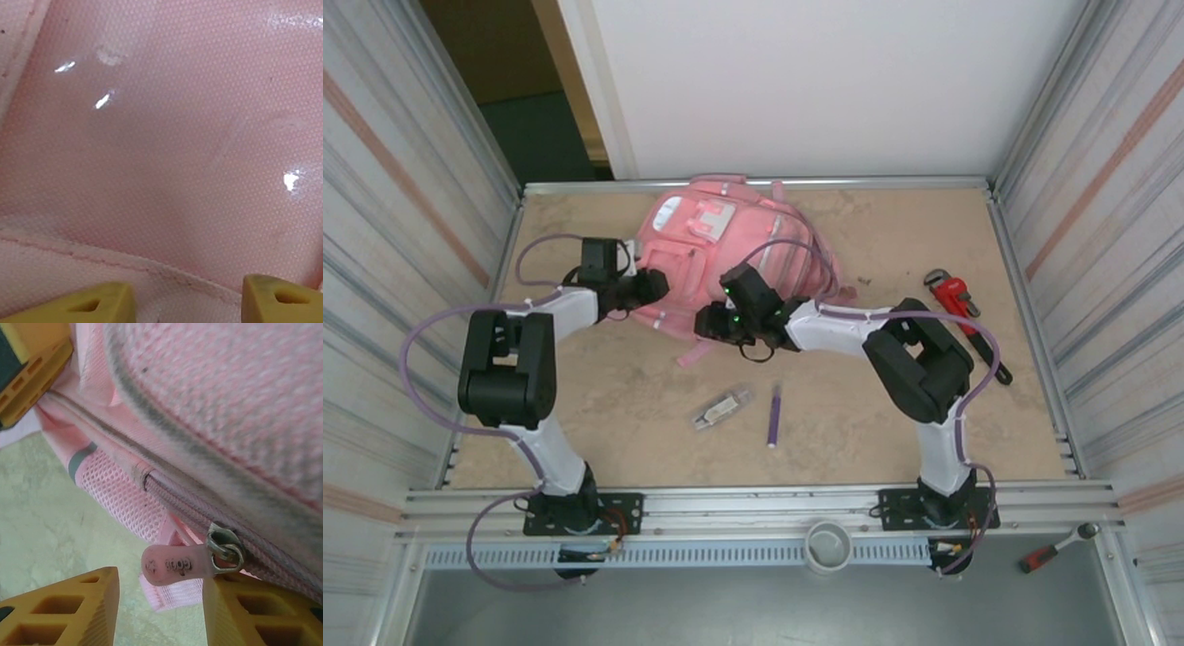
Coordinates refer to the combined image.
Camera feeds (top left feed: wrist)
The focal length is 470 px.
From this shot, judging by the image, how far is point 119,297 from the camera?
0.277 ft

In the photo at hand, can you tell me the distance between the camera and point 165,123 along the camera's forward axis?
9.3 centimetres

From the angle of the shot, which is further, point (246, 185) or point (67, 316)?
point (246, 185)

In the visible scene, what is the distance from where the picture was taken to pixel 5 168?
90 mm

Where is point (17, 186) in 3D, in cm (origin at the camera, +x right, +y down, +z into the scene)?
(-2.7, 0.5, 9.1)

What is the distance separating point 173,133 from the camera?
94 millimetres

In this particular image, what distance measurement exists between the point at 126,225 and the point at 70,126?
0.075ft

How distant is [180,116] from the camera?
0.093 meters

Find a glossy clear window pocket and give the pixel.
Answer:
[183, 105]

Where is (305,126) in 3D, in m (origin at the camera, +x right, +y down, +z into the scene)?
(0.031, -0.008, 0.100)

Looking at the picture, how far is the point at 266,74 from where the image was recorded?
0.094 metres

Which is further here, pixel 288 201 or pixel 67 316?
pixel 288 201

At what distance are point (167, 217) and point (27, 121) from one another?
0.034 metres

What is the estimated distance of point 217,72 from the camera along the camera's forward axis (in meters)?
0.092

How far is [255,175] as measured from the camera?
10.0cm

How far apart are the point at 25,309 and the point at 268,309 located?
0.136ft

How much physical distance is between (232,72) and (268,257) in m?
0.041

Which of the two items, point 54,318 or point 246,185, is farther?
point 246,185
